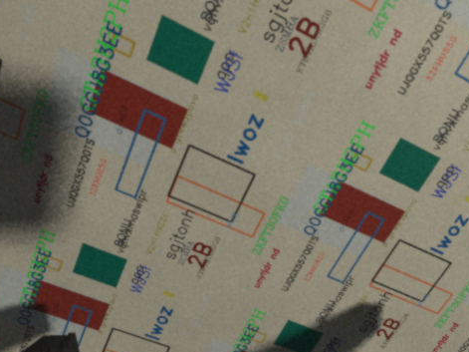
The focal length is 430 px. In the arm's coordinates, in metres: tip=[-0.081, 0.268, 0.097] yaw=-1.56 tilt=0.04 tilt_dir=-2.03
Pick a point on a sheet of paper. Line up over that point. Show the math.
Sheet of paper: pixel (283, 202)
Going straight down, the gripper lands at: (272, 283)
Gap right in the picture ≈ 0.002 m
Gap up in the picture ≈ 0.023 m
Picture right, in the arm's axes = (cos(yaw), sin(yaw)) = (cos(-1.56), sin(-1.56)) = (0.011, -1.000)
Picture up, in the arm's axes = (-sin(yaw), cos(yaw)) = (1.000, 0.011)
Move = gap right × picture right + gap up × picture up = 0.002 × (0.011, -1.000) + 0.023 × (1.000, 0.011) = (0.023, -0.002) m
Target = tip + move = (-0.081, 0.268) + (0.023, -0.002) = (-0.058, 0.266) m
Length of the move = √(0.023² + (-0.002)²) = 0.023 m
Lined up already (within 0.02 m)? 0.023 ≥ 0.02, so no
